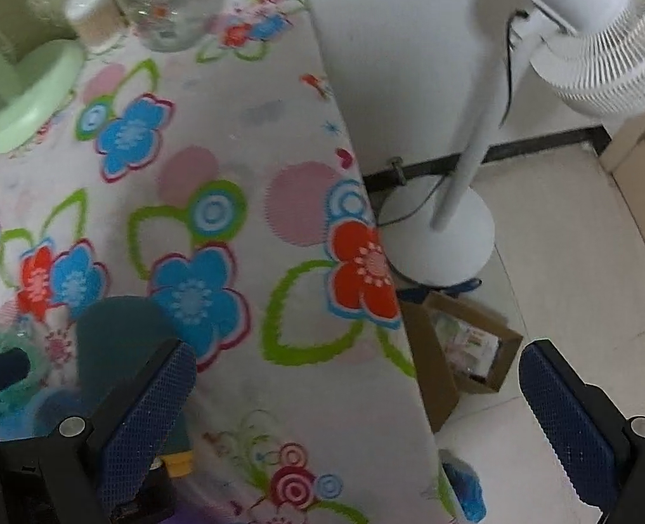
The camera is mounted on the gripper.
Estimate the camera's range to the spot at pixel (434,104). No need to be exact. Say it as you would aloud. seventy-five centimetres
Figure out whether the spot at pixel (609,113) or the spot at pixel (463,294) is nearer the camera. the spot at pixel (609,113)
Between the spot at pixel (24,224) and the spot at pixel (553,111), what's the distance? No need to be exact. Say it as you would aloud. one hundred fourteen centimetres
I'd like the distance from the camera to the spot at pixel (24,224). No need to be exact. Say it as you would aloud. thirty centimetres
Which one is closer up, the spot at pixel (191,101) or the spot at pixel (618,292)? the spot at pixel (191,101)
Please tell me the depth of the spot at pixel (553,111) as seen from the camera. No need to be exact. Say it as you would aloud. eighty-seven centimetres
